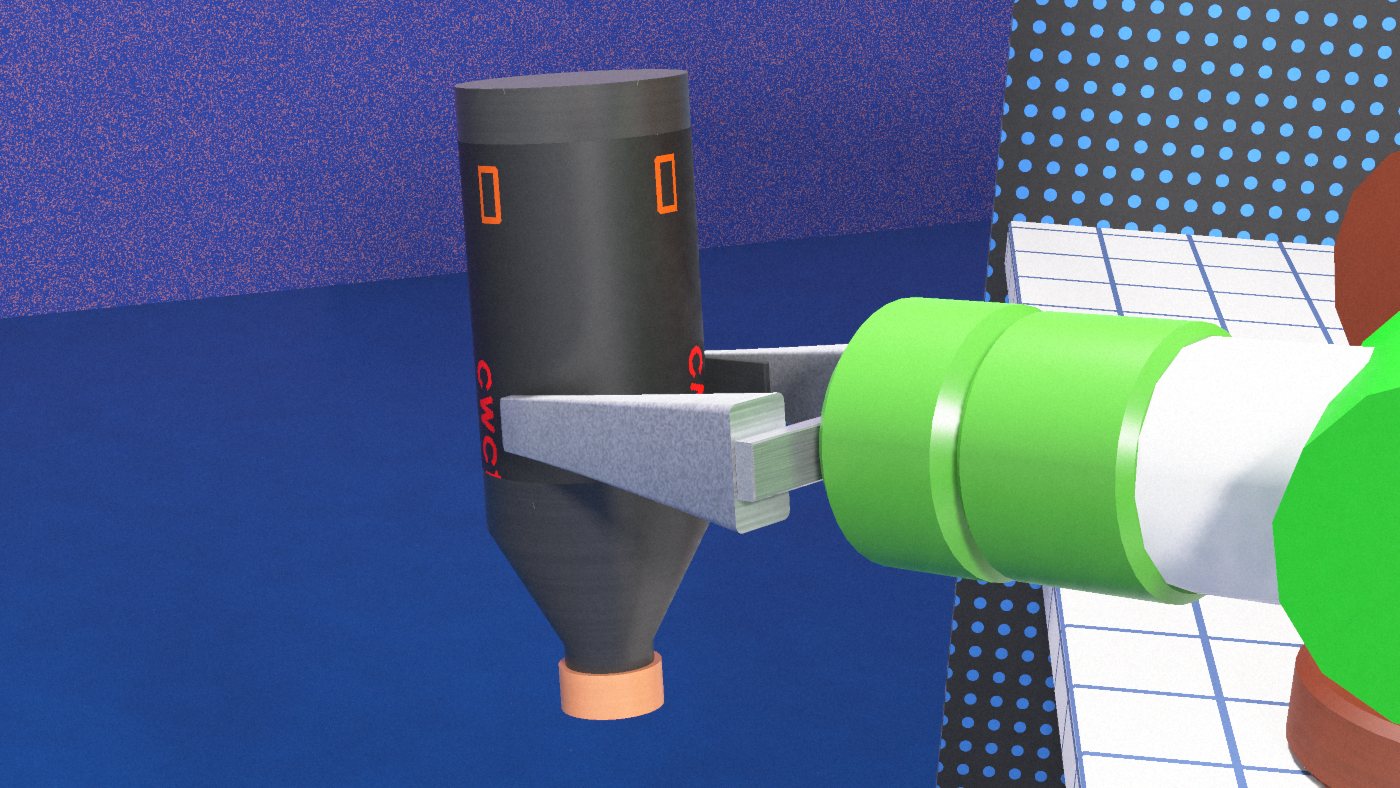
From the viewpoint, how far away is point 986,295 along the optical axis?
64.48 inches

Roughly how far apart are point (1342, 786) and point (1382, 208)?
0.200m

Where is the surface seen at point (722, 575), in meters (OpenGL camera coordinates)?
(0.024, -0.196, -2.779)

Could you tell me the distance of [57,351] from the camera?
3361 mm

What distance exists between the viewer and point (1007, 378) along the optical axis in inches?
23.74

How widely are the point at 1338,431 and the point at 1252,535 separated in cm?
4.9

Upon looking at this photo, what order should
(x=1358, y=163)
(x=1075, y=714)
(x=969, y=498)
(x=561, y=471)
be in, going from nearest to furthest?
(x=969, y=498) < (x=561, y=471) < (x=1075, y=714) < (x=1358, y=163)

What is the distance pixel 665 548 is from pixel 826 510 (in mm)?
2274

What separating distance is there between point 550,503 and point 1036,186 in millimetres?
955

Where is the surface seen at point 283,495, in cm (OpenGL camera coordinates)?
(-47.4, -11.6, -292.5)

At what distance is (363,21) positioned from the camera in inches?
142.35

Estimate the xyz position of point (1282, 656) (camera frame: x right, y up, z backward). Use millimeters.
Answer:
(227, -102, -1002)

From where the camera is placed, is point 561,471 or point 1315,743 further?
point 1315,743

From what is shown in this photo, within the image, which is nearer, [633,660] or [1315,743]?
[633,660]

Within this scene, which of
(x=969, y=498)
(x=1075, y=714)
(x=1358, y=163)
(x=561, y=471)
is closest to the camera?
(x=969, y=498)

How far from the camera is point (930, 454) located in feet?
2.003

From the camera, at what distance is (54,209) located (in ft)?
11.387

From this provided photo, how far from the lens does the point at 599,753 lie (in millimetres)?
2362

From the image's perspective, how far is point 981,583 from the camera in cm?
170.0

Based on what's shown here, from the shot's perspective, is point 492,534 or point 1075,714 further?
point 1075,714

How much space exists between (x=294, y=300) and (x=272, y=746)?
139.0 centimetres

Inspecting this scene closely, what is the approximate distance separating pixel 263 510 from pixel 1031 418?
7.730ft

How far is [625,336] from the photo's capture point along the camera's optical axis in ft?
2.289
